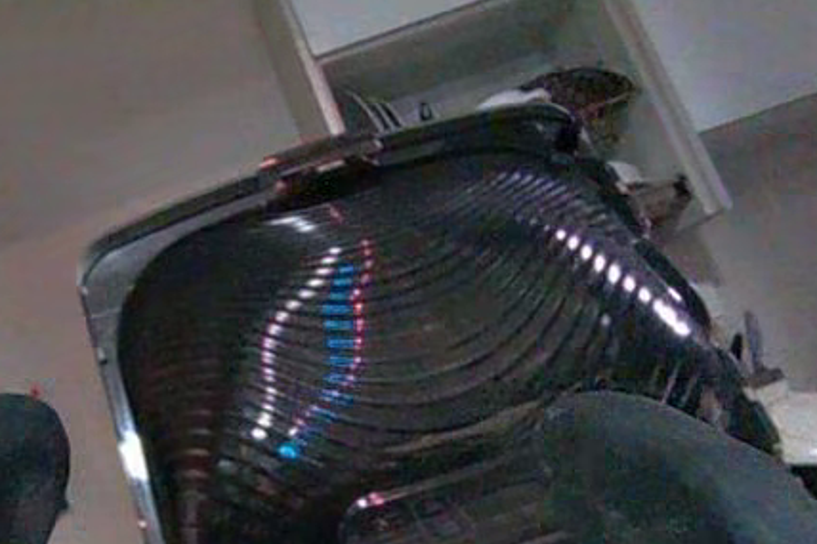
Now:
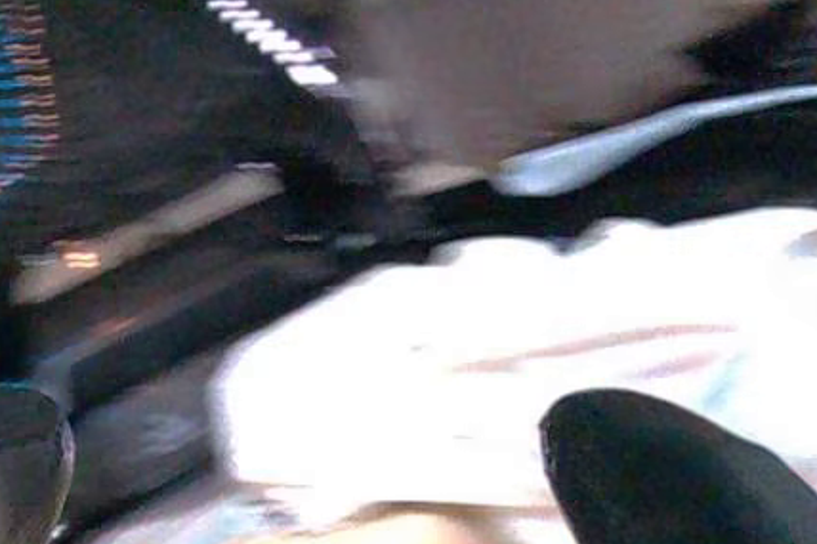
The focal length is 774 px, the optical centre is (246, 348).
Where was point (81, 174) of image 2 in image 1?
[404, 413]
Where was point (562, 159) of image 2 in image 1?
out of view
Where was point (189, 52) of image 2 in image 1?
[528, 292]
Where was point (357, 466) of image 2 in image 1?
out of view
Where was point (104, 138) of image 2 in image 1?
[431, 377]
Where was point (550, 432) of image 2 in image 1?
on the gripper
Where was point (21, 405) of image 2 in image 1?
on the gripper
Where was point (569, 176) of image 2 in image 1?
out of view
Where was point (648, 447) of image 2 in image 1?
on the gripper
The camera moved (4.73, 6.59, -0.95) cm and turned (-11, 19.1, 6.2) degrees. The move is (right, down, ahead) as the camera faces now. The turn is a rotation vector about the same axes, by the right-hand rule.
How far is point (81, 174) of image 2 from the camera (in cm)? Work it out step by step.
In image 1: (404, 413)
Lens distortion: small
With the camera's turn undone = (404, 413) rotated by (11, -19.1, -6.2) degrees = (141, 260)
Parallax in y = 260 - 174 = 86 px
Pixels from centre = 260 - 348 = -88 px
Depth = (focal length * move down - pixels from centre * move ahead) / parallax = (774 * 6.59 - (-88) * (-0.95)) / 86 = (5100.66 - 83.6) / 86 = 5017.06 / 86 = 58.3 cm
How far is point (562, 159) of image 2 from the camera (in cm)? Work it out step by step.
In image 1: out of view, so can't triangulate
Estimated depth ≈ 52.1 cm
